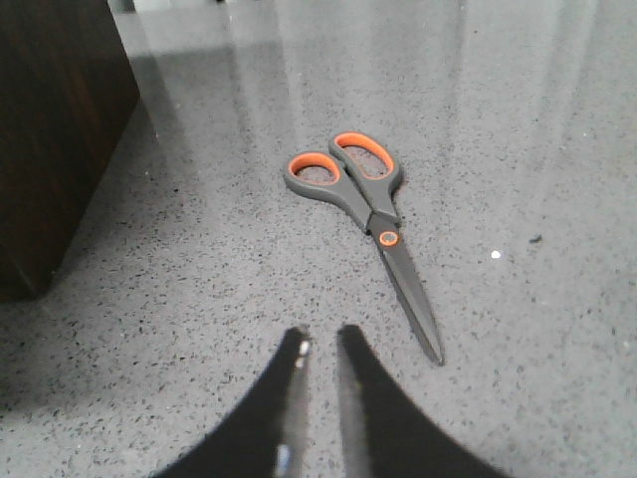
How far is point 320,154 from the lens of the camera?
1.164 feet

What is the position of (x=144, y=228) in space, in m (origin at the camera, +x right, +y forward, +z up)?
(-0.118, 0.325, 0.000)

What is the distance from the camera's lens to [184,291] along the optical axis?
0.282m

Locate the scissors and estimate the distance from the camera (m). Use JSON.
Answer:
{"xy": [362, 214], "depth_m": 0.306}

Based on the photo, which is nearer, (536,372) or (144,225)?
(536,372)

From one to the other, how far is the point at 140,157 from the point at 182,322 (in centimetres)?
17.7

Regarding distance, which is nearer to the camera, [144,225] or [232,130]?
[144,225]

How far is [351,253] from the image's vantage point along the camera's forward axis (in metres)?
0.294

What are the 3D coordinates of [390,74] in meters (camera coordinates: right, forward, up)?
(0.065, 0.466, 0.147)

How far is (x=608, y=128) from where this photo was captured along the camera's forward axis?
0.367 meters

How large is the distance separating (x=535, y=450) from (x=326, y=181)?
0.949ft

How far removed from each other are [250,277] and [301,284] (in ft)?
0.102

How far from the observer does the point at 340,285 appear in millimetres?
276

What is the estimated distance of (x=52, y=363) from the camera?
25.2cm

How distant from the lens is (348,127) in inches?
15.75

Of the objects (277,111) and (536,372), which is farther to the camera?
(277,111)

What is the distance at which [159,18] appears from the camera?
635 mm

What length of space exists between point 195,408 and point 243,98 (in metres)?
0.400
